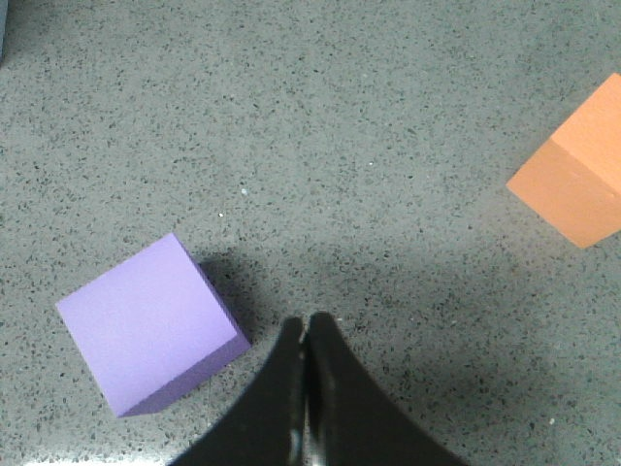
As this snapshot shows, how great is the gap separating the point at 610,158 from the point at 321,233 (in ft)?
0.520

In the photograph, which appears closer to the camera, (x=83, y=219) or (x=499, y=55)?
(x=83, y=219)

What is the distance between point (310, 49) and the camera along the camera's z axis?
1.115 feet

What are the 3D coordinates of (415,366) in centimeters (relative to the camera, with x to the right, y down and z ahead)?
(6.1, 8.1, 27.0)

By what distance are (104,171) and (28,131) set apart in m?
0.060

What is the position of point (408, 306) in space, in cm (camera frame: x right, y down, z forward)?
(6.0, 5.0, 28.1)

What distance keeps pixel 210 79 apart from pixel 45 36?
0.123m

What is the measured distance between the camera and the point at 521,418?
262 mm

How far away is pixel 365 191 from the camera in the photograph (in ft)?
0.999

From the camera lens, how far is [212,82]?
33.0 cm

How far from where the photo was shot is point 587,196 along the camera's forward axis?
10.15 inches

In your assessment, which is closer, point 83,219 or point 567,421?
point 567,421

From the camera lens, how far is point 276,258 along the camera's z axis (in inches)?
11.38

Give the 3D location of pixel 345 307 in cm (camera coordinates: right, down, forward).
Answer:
(2.3, 5.0, 28.0)

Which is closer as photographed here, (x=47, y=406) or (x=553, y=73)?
(x=47, y=406)

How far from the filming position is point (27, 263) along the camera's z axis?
286mm

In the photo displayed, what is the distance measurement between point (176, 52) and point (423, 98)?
0.175m

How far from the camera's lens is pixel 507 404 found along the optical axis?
0.264 m

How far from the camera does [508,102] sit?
328 millimetres

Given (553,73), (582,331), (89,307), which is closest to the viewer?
(89,307)

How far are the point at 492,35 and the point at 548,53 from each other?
0.041m

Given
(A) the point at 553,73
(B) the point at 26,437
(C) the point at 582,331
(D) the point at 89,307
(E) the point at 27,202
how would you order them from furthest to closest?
1. (A) the point at 553,73
2. (E) the point at 27,202
3. (C) the point at 582,331
4. (B) the point at 26,437
5. (D) the point at 89,307

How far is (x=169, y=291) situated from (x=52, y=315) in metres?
0.101
